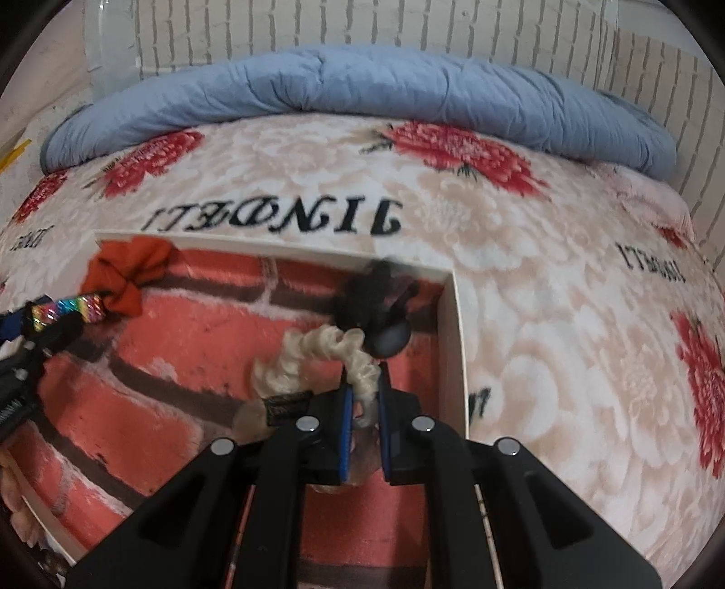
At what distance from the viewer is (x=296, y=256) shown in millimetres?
175

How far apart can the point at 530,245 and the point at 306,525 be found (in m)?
0.274

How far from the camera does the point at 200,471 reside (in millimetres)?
51

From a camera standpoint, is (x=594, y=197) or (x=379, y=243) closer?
(x=379, y=243)

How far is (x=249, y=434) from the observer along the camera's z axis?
10.7 cm

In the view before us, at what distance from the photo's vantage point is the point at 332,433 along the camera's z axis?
0.075 meters

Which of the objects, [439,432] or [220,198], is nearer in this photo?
[439,432]

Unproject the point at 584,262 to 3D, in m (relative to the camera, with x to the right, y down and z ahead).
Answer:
(0.236, -0.037, 0.228)

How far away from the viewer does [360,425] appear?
0.102 m

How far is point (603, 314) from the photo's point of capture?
7.32 inches

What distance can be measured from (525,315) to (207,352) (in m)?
0.217

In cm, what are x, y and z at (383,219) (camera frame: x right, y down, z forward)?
(1.7, -7.0, 24.2)

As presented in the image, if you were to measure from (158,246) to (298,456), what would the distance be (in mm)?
176

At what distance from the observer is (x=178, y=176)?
0.298 m

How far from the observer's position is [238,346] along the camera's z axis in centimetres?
15.6

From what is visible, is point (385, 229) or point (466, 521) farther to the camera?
point (385, 229)

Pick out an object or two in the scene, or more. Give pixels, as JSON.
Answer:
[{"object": "cream braided hair tie", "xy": [317, 349]}]

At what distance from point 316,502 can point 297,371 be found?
0.068m
